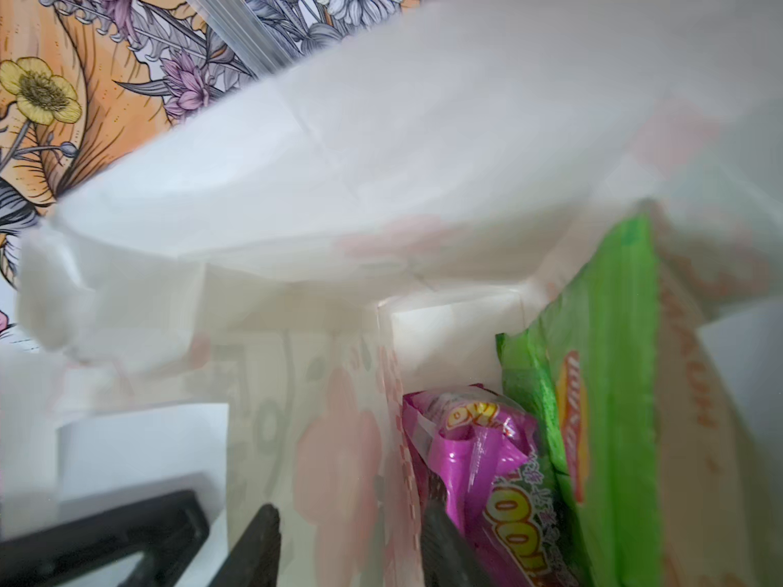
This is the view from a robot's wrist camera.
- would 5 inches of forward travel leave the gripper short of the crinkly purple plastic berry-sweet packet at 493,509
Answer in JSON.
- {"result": false}
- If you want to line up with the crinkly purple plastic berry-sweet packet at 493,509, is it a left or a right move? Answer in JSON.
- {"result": "right"}
